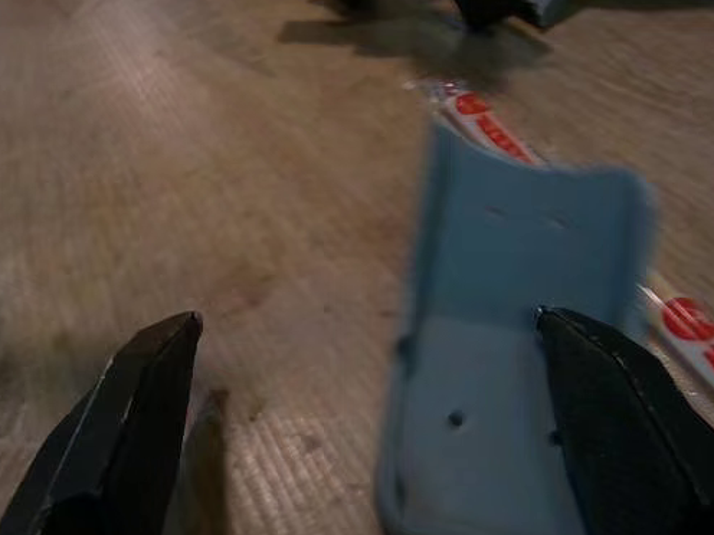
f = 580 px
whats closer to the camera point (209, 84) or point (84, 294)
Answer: point (84, 294)
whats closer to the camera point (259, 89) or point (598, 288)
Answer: point (598, 288)
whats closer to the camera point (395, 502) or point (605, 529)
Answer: point (605, 529)
